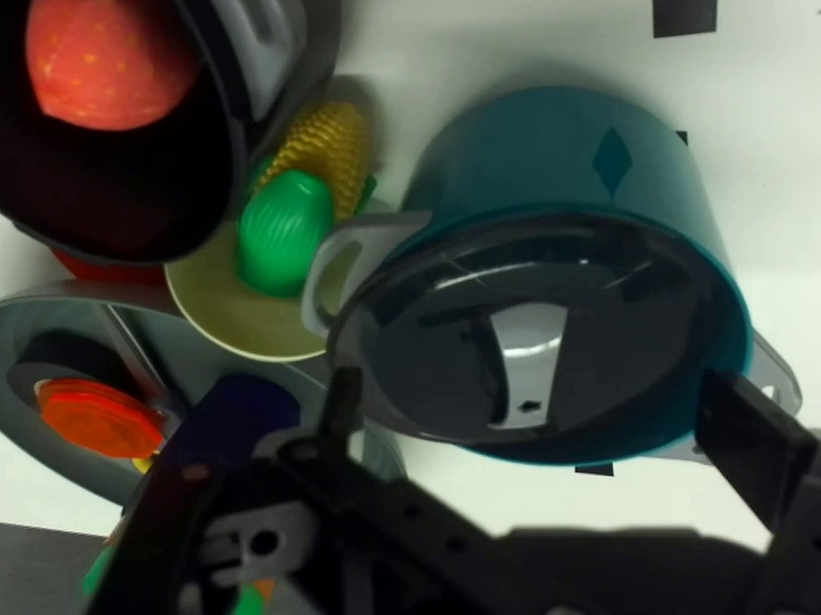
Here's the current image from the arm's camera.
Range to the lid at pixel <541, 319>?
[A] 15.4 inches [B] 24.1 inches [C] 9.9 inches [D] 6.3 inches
[D]
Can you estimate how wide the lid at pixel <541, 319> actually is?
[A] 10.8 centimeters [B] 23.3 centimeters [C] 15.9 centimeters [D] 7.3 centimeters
[A]
